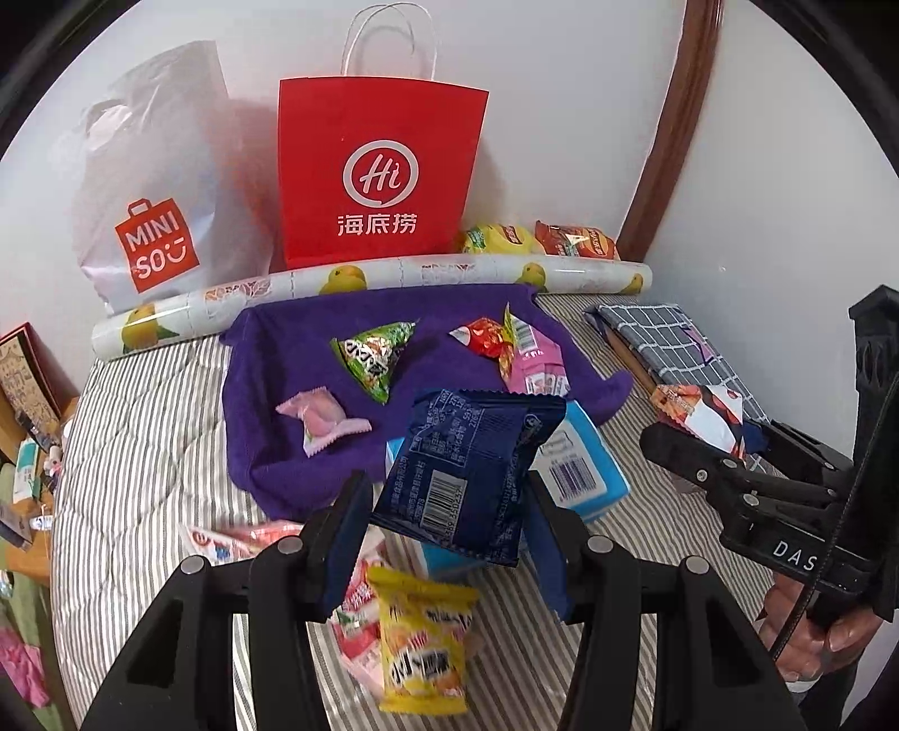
Do you know how wide the dark blue foil snack packet is (cm)? No need to be exact. Format: JSON
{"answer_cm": 4}
Is the box located at (582,475) farther from the camera than the purple cloth, or is it the other way around? Format: JSON
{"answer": "purple cloth"}
Tell me the distance from the viewpoint to the dark blue foil snack packet. Answer in cm. No need to be exact. Format: JSON
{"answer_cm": 11}
